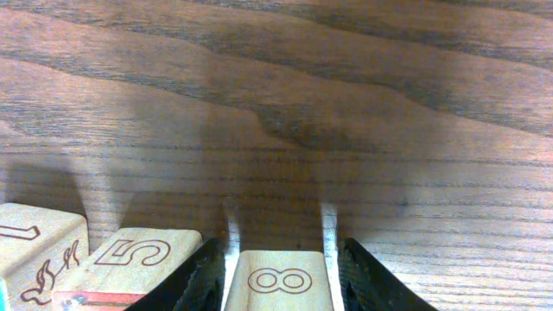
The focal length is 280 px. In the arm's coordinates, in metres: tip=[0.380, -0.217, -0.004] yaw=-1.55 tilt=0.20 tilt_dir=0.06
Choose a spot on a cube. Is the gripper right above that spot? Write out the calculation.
Cube: pixel (43, 232)
Where the gripper would land: (275, 254)
Offset right in the image ≈ -0.071 m
Offset up in the image ≈ 0.012 m
Image right, in the arm's axes = (cos(yaw), sin(yaw)) = (cos(-1.55), sin(-1.55)) = (0.021, -1.000)
Image up, in the arm's axes = (-sin(yaw), cos(yaw)) = (1.000, 0.021)
Move = offset right × image right + offset up × image up = -0.071 × (0.021, -1.000) + 0.012 × (1.000, 0.021) = (0.011, 0.071) m
Target = tip + move = (0.380, -0.217) + (0.011, 0.071) = (0.391, -0.146) m
Distance to move = √(0.011² + 0.071²) = 0.072 m
Lined up (within 0.02 m)? 0.072 ≥ 0.02, so no
